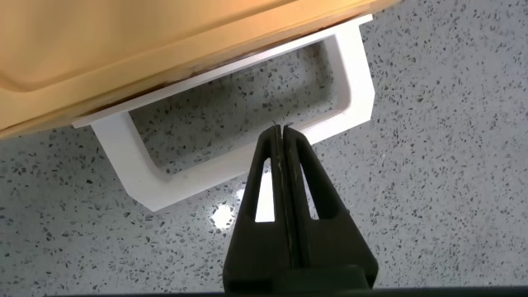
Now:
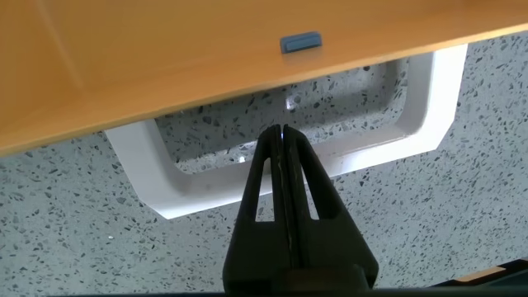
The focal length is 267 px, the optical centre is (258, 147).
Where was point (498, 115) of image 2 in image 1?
[453, 216]
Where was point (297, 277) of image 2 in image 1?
on the gripper
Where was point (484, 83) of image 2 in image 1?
[433, 200]
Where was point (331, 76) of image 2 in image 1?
hidden
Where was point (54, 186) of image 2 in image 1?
out of view
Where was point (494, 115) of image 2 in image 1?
[450, 217]
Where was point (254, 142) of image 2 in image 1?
hidden
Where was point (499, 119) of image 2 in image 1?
[455, 218]
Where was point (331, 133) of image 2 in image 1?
hidden
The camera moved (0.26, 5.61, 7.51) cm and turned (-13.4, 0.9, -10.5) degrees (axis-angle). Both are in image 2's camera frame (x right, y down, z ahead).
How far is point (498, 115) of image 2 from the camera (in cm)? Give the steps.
In image 1: (453, 216)
Lens distortion: small
With the camera's turn undone = (453, 216) rotated by (13.4, -0.9, 10.5) degrees = (429, 184)
Disparity in x = 429 - 498 = -69 px
Pixels from centre = 429 - 258 = 171 px
Depth = (focal length × move right - pixels from centre × move ahead) / disparity = (267 × 0.26 - 171 × 7.51) / (-69) = (69.42 - 1284.21) / (-69) = -1214.79 / (-69) = 17.6 cm
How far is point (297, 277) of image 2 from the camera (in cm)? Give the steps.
In image 1: it moves with the camera, so can't triangulate
Estimated depth ≈ 6.0 cm
